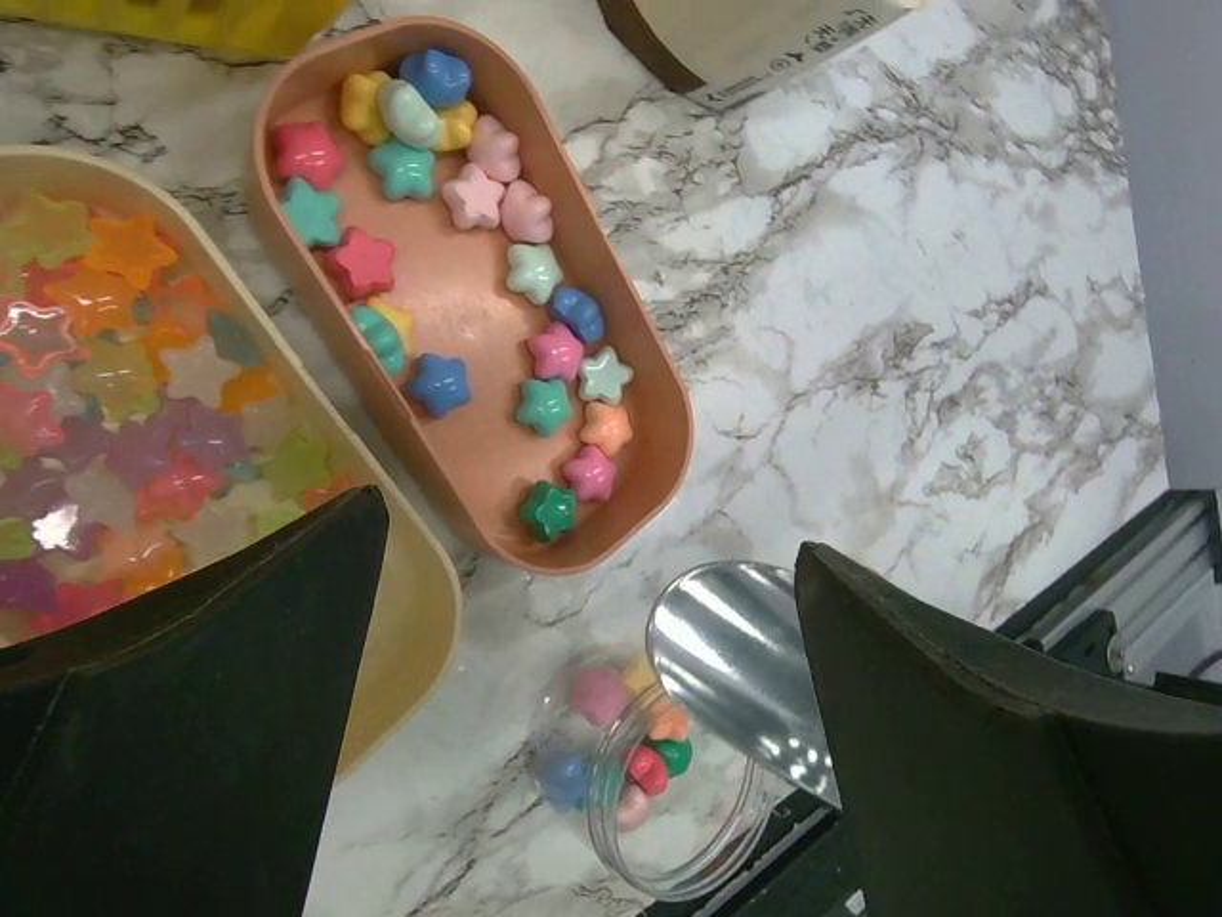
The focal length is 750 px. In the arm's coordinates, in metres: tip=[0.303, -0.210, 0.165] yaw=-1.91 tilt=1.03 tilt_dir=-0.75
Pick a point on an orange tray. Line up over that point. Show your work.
Orange tray: pixel (478, 463)
Going straight down, the gripper lands at: (408, 536)
Error right in the picture ≈ 0.037 m
Error up in the picture ≈ 0.026 m
Picture right, in the arm's axes = (cos(yaw), sin(yaw)) = (cos(-1.91), sin(-1.91)) = (-0.333, -0.943)
Picture up, in the arm's axes = (-sin(yaw), cos(yaw)) = (0.943, -0.333)
Move = error right · picture right + error up · picture up = 0.037 · (-0.333, -0.943) + 0.026 · (0.943, -0.333) = (0.012, -0.044) m
Goal = tip + move = (0.303, -0.210) + (0.012, -0.044) = (0.315, -0.254) m
Length of the move = √(0.012² + (-0.044)²) = 0.046 m
Lined up before the move (within 0.02 m)? 0.046 ≥ 0.02, so no
